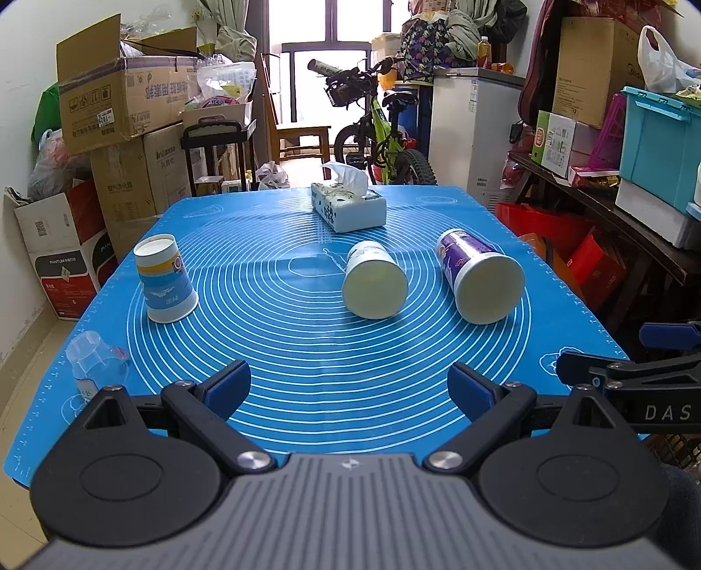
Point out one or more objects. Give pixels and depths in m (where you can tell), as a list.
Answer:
- tissue box [348,206]: 0.487 m
- purple paper cup [480,279]: 0.305 m
- bicycle [381,136]
- blue-and-yellow cup [165,281]: 0.309 m
- small clear plastic cup [94,362]
- blue mat [307,351]: 0.302 m

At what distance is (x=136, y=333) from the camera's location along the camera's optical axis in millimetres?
310

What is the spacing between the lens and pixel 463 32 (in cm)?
137.1

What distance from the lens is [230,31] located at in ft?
4.26

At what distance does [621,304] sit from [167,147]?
1335mm

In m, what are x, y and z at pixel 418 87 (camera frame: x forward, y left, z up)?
(1.835, -0.436, 1.305)

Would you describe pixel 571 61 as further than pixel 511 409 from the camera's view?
Yes

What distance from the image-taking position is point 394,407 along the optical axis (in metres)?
0.25

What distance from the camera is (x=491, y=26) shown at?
1.36 m

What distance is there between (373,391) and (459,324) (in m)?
0.13

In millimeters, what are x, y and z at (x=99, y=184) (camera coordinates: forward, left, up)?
(747, 772, 311)

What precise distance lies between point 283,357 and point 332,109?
3001mm

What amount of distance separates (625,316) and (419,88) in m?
1.84

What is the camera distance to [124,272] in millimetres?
413

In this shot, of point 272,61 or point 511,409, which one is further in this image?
point 272,61

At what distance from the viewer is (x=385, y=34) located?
203.5 cm

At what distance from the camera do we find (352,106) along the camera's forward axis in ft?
4.65

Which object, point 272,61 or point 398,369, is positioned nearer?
point 398,369
